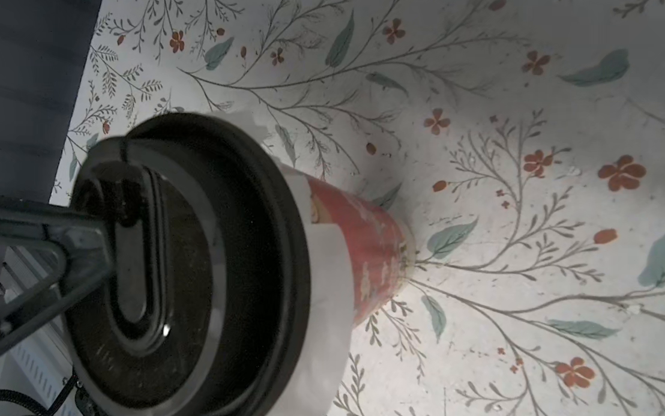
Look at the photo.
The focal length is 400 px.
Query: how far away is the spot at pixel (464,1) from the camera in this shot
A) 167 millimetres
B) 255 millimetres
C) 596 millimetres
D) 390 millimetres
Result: B)
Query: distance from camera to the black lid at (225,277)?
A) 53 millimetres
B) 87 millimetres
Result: B)
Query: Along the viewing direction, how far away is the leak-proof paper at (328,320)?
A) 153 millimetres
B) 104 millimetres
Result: B)
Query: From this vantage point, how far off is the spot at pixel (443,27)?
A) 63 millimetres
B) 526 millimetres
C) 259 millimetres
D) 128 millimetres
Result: C)
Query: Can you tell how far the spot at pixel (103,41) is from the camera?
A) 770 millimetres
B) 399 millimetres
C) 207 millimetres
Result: B)
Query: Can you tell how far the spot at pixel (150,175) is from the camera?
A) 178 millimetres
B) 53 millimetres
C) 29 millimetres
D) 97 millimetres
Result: D)
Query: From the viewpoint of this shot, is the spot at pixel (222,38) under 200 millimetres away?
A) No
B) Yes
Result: A)
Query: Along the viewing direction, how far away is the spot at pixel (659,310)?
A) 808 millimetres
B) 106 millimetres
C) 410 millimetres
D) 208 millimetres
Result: D)
